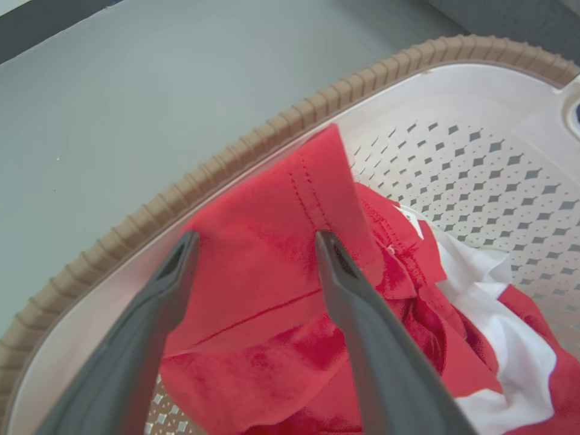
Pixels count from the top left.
**How far does the point at <120, 169> lie from the point of view of this shot?**
265 mm

**For the point at <545, 78> and the point at <370, 38>, which is farther from the camera?**
The point at <370, 38>

**camera to the point at <546, 147> distance pls**
170 mm

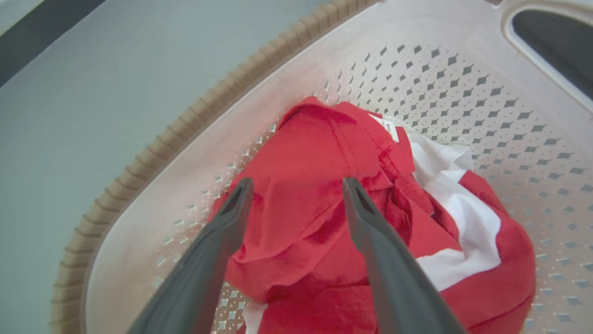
**How far does the point at <312, 273> lie from the point of view of this shot?**
161 mm

**For the point at <305, 258> and the point at <310, 39>, which is farther from the camera?**
The point at <305, 258>

**camera to the point at <456, 219> distance pls**
164 mm

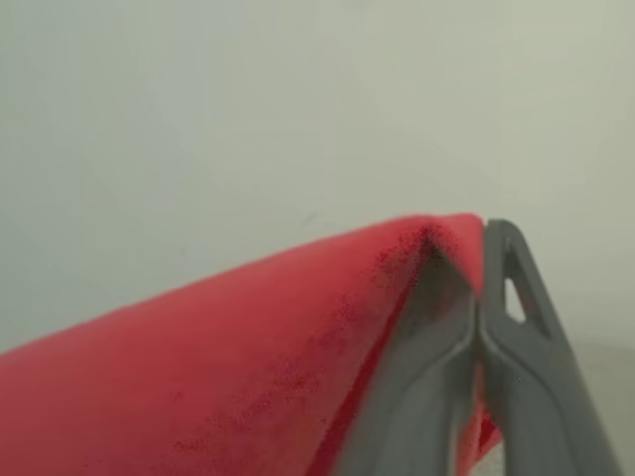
**How far does the point at <622, 59> lie from the point of view of this shot?**
565 mm

**camera to the point at <120, 48> distance pls**
661 mm

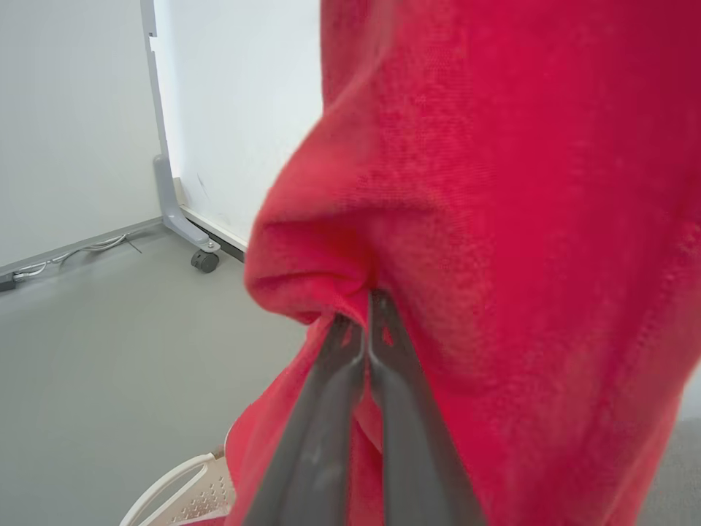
**How far does the point at <157, 39> lie from the point of view of this shot?**
779 mm

**camera to the point at <160, 441> distance pls**
573 mm

